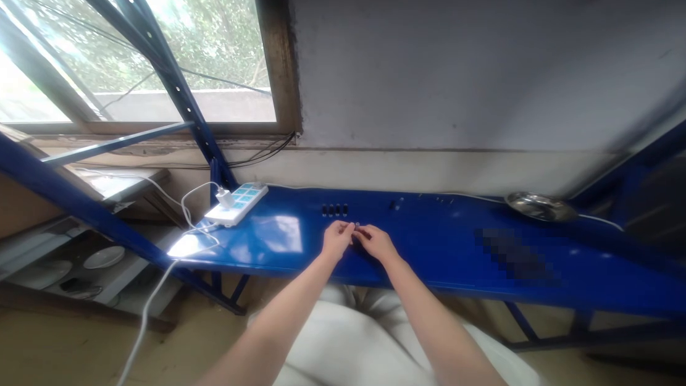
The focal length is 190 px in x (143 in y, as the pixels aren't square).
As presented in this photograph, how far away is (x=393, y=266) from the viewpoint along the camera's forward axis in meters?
0.37

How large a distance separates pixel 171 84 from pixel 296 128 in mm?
324

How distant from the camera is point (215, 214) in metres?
0.48

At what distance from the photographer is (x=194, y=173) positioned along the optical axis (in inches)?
26.39

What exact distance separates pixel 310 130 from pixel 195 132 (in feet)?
1.10

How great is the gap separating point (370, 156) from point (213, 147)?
1.637ft

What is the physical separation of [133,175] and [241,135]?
44.6cm

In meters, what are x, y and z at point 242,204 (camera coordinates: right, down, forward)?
(-0.301, 0.047, 0.541)

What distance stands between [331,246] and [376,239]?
0.10m

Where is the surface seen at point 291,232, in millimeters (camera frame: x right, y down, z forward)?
(-475, 481, 1687)

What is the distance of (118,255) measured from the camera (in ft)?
1.86

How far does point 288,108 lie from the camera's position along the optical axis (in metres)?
0.53

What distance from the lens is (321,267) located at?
0.34m

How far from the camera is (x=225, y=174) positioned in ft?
2.12

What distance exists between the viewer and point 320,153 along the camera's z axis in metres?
0.61

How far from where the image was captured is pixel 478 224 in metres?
0.61

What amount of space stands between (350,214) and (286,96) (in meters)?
0.47

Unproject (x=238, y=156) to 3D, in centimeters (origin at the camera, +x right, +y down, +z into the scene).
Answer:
(-34.7, -16.0, 61.2)
